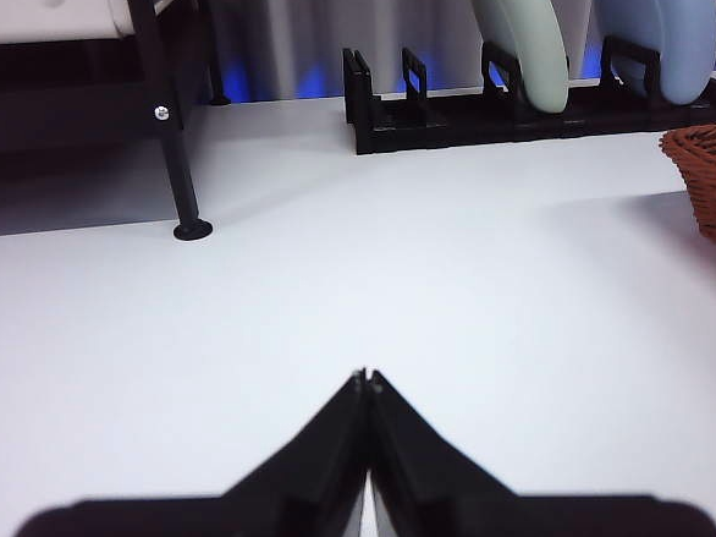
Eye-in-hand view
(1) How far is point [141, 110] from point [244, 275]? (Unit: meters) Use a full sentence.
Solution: Measured in 3D, the distance from point [141, 110] to point [244, 275] is 0.123 m.
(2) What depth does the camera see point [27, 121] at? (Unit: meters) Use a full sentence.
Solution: Point [27, 121] is at a depth of 0.349 m.
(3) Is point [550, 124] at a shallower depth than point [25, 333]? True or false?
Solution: false
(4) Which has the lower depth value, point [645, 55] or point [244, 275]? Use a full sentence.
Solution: Looking at point [645, 55] and point [244, 275], what sits nearer the lens is point [244, 275].
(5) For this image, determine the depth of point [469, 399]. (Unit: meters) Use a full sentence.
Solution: From the viewpoint of this photo, point [469, 399] is 0.266 m away.
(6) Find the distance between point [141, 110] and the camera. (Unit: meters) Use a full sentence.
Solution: From the look of it, point [141, 110] is 0.359 m from the camera.
